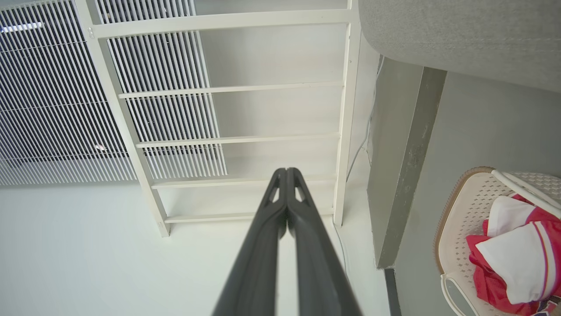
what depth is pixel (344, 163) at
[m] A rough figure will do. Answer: The camera is 0.89 m from pixel (344, 163).
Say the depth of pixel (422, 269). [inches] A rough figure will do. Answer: Pixel (422, 269) sits about 30 in away.
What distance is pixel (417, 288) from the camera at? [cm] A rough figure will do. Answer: The depth is 80 cm.
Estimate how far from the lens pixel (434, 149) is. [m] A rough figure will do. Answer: It's 0.68 m away.
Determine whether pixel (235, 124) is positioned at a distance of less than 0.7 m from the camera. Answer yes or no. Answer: no
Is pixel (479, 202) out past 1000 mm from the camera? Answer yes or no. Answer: no
